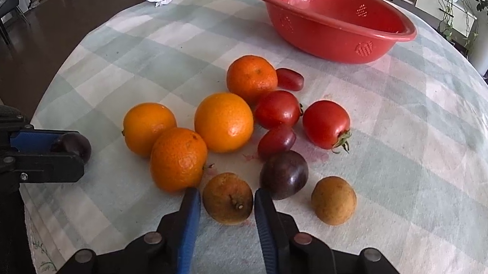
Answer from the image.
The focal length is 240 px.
Q: need width of the brown fruit at pixel (x=226, y=196)
Reply in plain English.
A: roughly 2.8 centimetres
Q: What's the distance from my viewpoint to the red bowl? Reply in plain English.
A: 15.7 centimetres from the camera.
Q: Find the distance between the brown fruit at pixel (x=226, y=196) and the camera. Reply in plain English.
A: Roughly 11.4 centimetres from the viewpoint.
